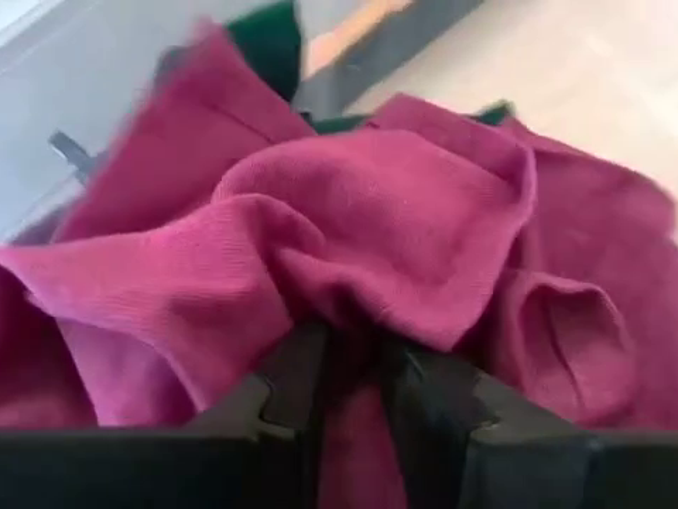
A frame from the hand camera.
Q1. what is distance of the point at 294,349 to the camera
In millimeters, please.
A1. 83

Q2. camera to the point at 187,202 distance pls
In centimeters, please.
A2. 12

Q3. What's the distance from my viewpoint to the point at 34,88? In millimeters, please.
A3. 251

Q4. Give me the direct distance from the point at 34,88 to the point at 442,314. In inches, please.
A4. 11

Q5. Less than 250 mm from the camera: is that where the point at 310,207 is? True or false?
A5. True.

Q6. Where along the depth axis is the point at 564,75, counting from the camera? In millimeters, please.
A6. 265

